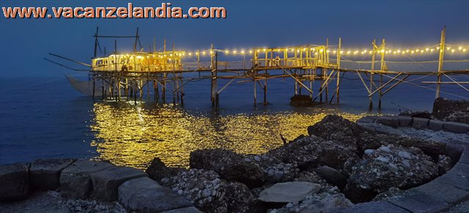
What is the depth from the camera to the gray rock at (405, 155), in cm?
603.5
